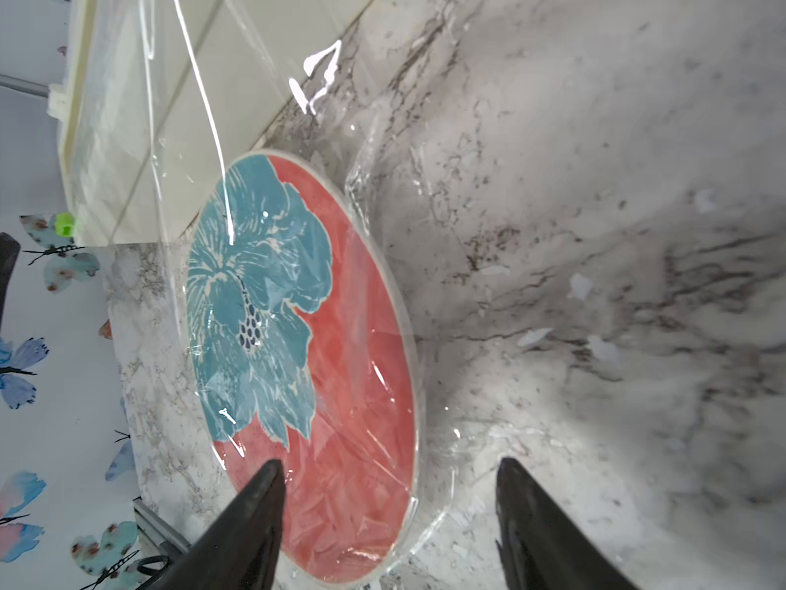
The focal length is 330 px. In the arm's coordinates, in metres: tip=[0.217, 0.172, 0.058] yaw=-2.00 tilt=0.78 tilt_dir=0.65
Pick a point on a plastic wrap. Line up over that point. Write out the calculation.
Plastic wrap: pixel (292, 318)
Going straight down, the gripper lands at: (469, 412)
Error right in the image ~ -0.086 m
Error up in the image ~ 0.029 m
Image right, in the arm's axes = (cos(yaw), sin(yaw)) = (cos(-2.00), sin(-2.00)) = (-0.416, -0.909)
Image up, in the arm's axes = (-sin(yaw), cos(yaw)) = (0.909, -0.416)
Move = error right * image right + error up * image up = -0.086 * (-0.416, -0.909) + 0.029 * (0.909, -0.416) = (0.062, 0.066) m
New position = tip + move = (0.217, 0.172) + (0.062, 0.066) = (0.279, 0.238) m
Distance to move = sqrt(0.062**2 + 0.066**2) = 0.091 m
Lined up already (within 0.02 m)? 0.091 >= 0.02, so no
